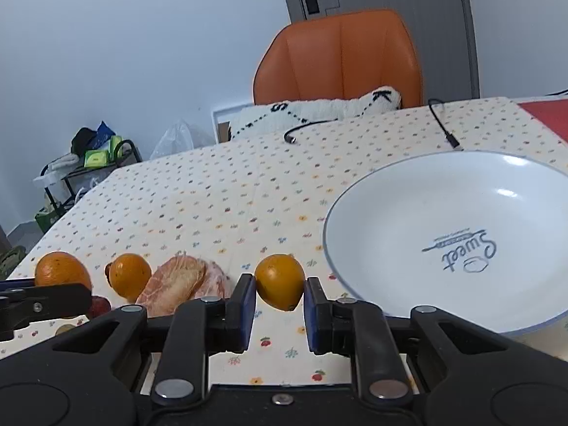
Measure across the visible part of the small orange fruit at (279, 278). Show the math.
Physical span ~ 2.2 cm
Edge pixels: (279, 254), (279, 309)
Span in pixels = 309 - 254 = 55 px
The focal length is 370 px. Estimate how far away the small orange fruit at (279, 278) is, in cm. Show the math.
Depth = focal length * physical span / span in pixels = 370 * 2.2 / 55 = 14.8 cm
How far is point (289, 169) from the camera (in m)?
0.46
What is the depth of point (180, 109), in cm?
185.1
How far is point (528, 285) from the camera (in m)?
0.20
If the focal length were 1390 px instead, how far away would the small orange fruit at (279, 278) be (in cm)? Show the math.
Depth = focal length * physical span / span in pixels = 1390 * 2.2 / 55 = 55.6 cm
